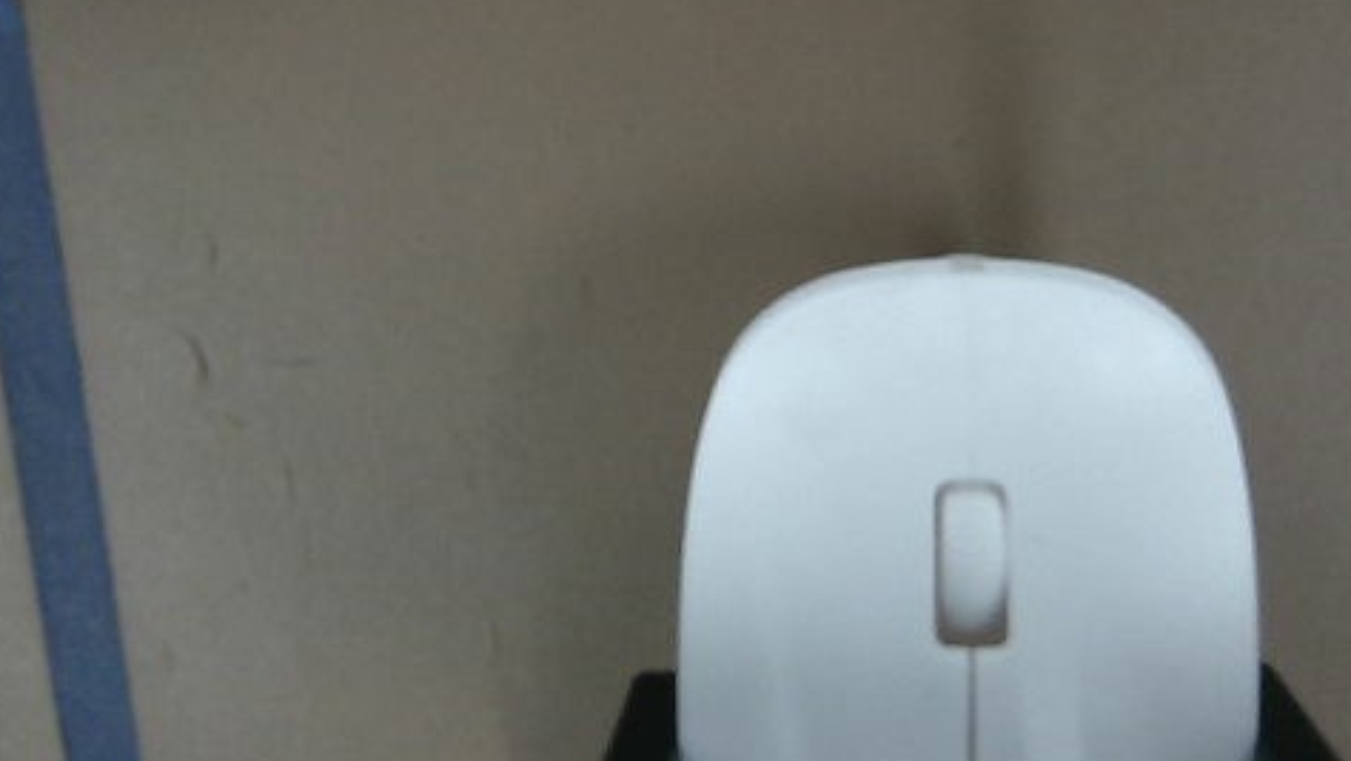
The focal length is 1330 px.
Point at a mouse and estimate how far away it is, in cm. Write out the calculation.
Location: (970, 639)
Opposite edges: (682, 598), (1255, 598)
Apparent span = 1255 - 682 = 573 px
Real span: about 5.7 cm
Distance = focal length * real span / apparent span = 1330 * 5.7 / 573 = 13.2 cm
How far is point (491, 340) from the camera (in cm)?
16.2
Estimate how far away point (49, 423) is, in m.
0.164
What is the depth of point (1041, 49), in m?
0.156
